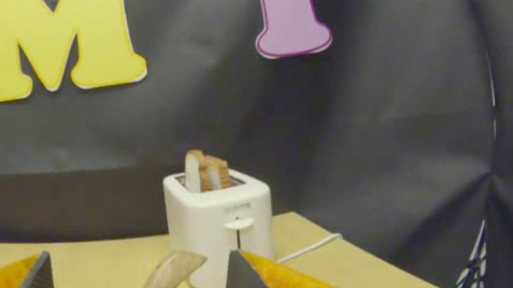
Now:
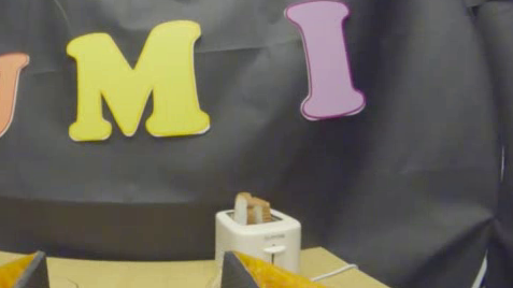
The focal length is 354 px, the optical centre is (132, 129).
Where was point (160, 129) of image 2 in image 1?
[89, 79]
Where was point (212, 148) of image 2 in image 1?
[152, 99]
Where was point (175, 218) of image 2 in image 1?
[115, 186]
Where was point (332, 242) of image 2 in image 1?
[306, 205]
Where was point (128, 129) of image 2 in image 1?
[51, 82]
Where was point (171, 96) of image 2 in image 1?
[99, 38]
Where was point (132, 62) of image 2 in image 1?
[52, 4]
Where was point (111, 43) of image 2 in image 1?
out of view
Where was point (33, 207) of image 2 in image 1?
out of view
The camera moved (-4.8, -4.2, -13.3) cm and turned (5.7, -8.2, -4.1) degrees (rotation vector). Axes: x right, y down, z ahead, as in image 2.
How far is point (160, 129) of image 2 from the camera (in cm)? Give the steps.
Match in image 1: (89, 79)
Lens distortion: too large to triangulate
Depth ~ 81.7 cm
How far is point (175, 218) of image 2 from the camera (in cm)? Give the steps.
Match in image 1: (115, 186)
Lens distortion: too large to triangulate
Depth ~ 79.0 cm
